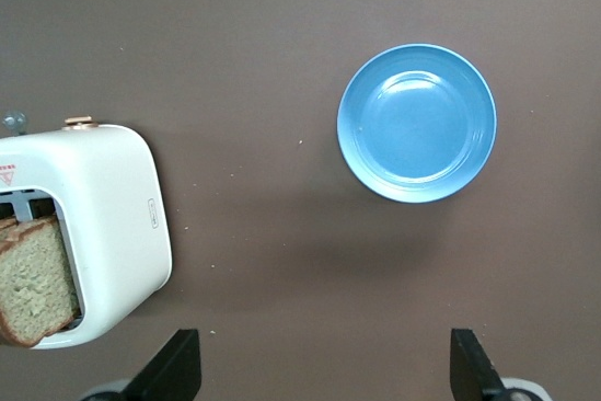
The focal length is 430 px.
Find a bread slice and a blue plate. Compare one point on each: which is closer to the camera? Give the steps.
Bread slice: pixel (37, 287), depth ≈ 39.9 cm
Blue plate: pixel (417, 112), depth ≈ 54.5 cm
Compare the depths: 39.9 < 54.5
Closer to the camera: bread slice
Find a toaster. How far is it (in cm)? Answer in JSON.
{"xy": [89, 169], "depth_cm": 43.0}
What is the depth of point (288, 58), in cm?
54.3
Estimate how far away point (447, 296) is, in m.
0.595
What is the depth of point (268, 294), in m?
0.598
